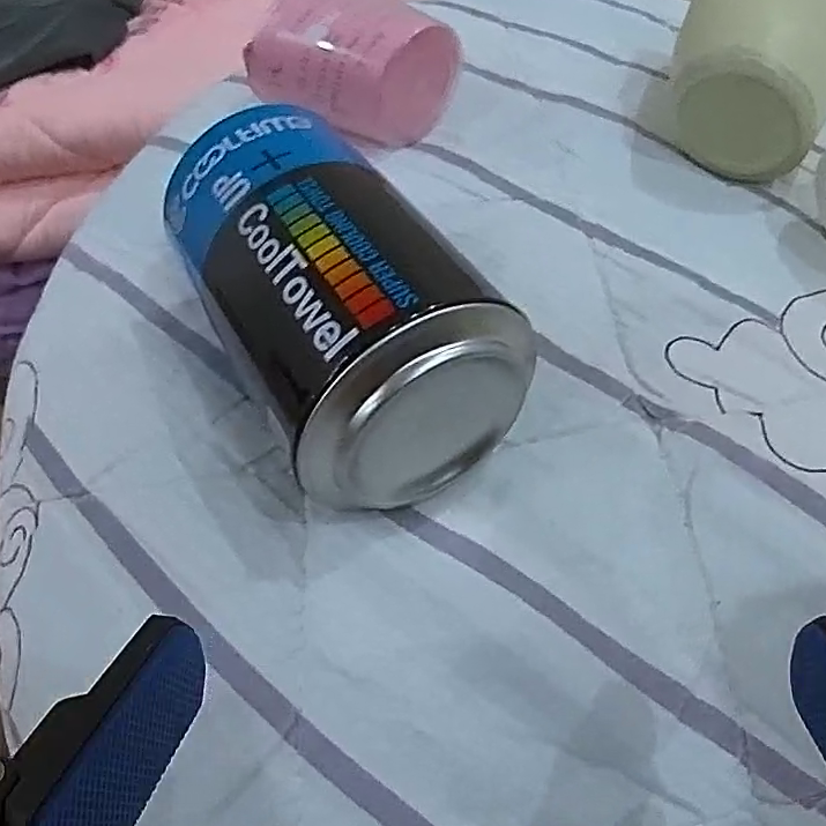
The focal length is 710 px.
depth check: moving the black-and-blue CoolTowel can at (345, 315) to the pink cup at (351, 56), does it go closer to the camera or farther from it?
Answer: farther
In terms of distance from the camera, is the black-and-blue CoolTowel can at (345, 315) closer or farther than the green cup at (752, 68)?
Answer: closer
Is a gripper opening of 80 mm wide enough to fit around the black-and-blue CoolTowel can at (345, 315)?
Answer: yes
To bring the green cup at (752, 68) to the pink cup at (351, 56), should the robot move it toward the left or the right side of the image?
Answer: left
